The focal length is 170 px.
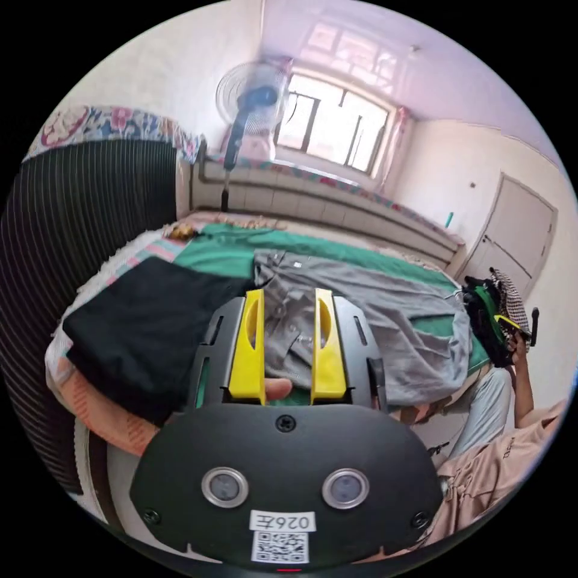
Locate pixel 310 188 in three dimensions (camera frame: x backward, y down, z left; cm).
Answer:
(-171.0, -121.2, -22.6)

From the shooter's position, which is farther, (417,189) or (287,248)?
(417,189)

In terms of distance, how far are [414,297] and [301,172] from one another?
165.4cm

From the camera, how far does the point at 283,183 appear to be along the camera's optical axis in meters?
1.64

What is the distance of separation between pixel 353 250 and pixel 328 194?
1.08 metres

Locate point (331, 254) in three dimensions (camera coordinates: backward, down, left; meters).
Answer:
(-1.020, -0.246, -0.254)

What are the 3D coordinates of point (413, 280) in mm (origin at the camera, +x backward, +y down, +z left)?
(-1069, -107, -921)

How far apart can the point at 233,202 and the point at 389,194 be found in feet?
15.60

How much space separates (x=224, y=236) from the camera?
893 millimetres

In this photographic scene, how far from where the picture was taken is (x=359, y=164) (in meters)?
3.81

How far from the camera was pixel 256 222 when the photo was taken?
1.13 m

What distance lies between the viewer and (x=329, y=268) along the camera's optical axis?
0.85 meters

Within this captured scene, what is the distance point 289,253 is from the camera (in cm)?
93.2

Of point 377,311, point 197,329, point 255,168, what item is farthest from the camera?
point 255,168

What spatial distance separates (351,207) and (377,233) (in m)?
0.61

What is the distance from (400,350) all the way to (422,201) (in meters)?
4.72

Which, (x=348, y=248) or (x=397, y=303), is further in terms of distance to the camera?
(x=348, y=248)

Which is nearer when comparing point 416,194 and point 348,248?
point 348,248

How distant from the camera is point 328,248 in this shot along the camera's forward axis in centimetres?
105.6

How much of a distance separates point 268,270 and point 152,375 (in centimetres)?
55.5

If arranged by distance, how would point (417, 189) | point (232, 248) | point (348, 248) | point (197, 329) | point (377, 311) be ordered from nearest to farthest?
point (197, 329) → point (377, 311) → point (232, 248) → point (348, 248) → point (417, 189)

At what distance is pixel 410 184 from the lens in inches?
133.31

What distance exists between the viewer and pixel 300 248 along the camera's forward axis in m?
0.98
